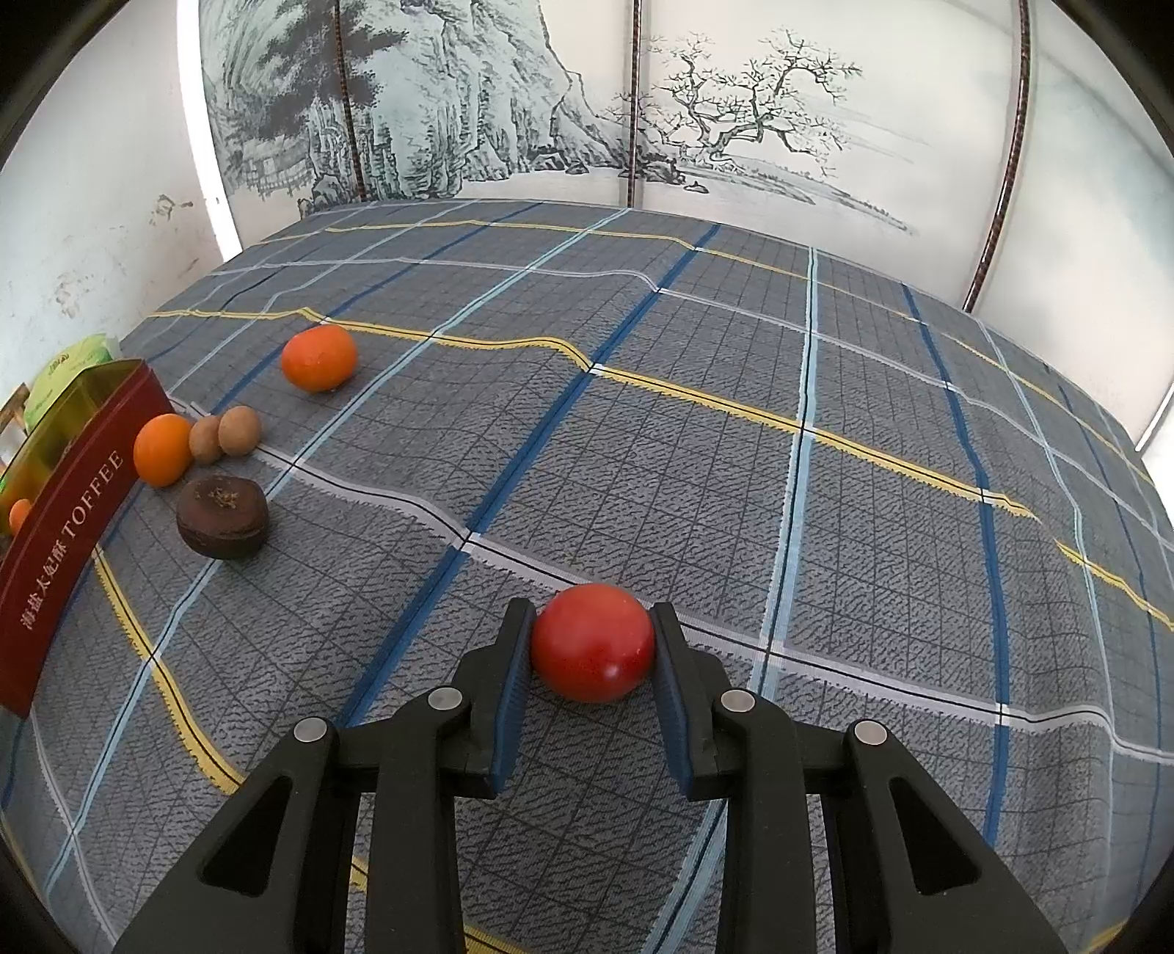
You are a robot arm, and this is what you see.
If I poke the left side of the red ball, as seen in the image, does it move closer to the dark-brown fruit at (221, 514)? no
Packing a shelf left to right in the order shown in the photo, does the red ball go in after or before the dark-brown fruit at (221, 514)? after
